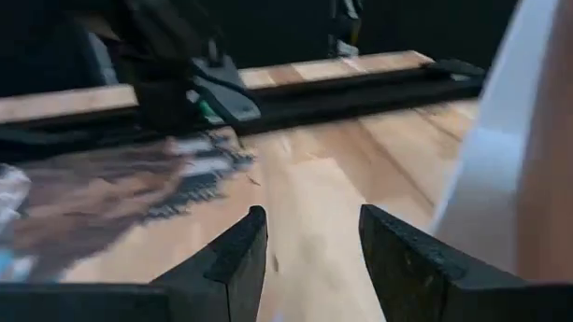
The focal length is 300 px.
Question: What distance separates the spot at pixel (198,35) from the camera in inches?
Answer: ~9.9 inches

Question: Tell me how far into the scene the spot at pixel (309,16) sits, measured from the camera. [inches]
Answer: ~42.8 inches

Question: Estimate depth: the spot at pixel (54,265). [inches]
Answer: ~6.1 inches

Question: Is distance camera to the spot at pixel (556,295) smaller than 1 inch? (Y/N)
Answer: N

